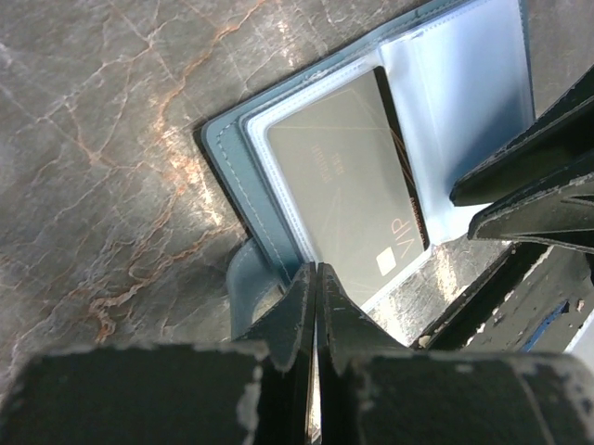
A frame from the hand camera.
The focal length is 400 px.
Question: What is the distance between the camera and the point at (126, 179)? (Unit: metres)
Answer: 0.115 metres

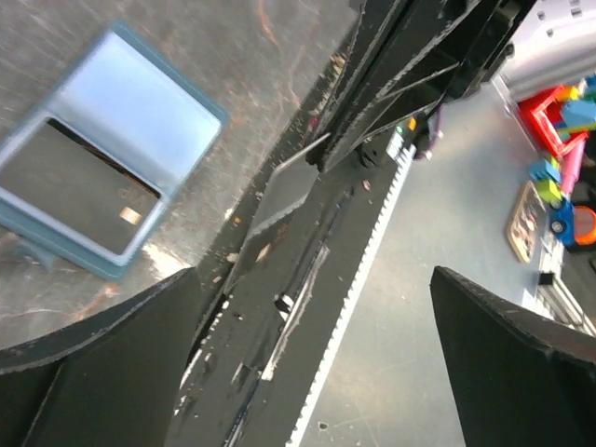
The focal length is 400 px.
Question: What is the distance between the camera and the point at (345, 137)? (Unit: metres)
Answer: 0.168 metres

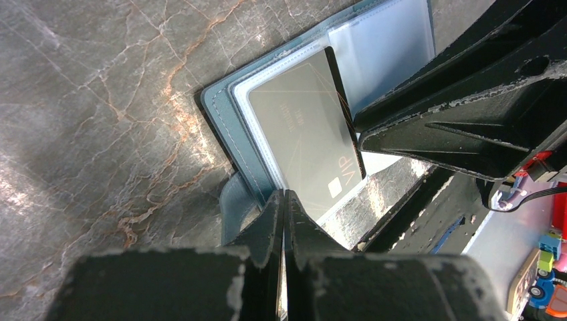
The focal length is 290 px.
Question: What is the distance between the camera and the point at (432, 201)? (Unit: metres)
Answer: 0.275 metres

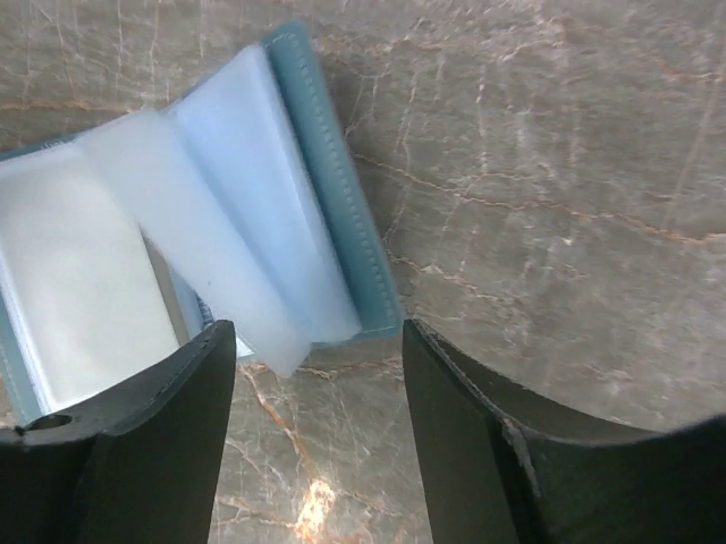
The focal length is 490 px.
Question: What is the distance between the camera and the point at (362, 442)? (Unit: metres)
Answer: 0.198 metres

